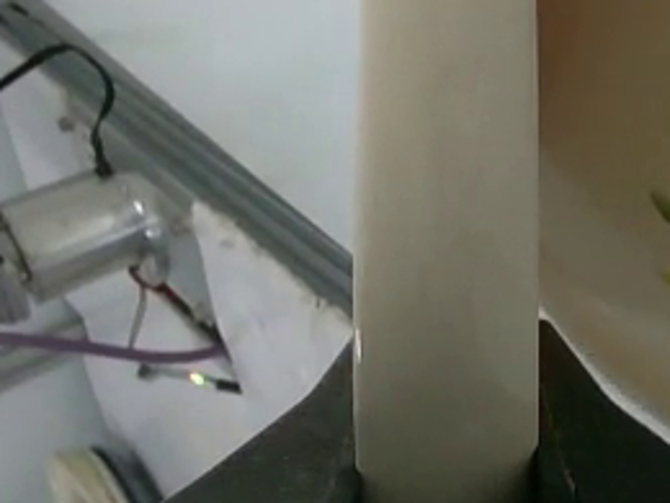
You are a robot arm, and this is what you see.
Along the camera's viewing axis, the surface at (65, 457) is 105.1 centimeters out.
Along the camera's viewing axis, the surface at (50, 290) is 62.4 centimeters out.
Along the camera's viewing axis, the surface at (472, 388) is 9.4 centimeters out.
Along the camera's viewing axis, the surface at (117, 135) is 62.0 centimeters out.
Along the camera's viewing axis, the surface at (199, 171) is 55.3 centimeters out.
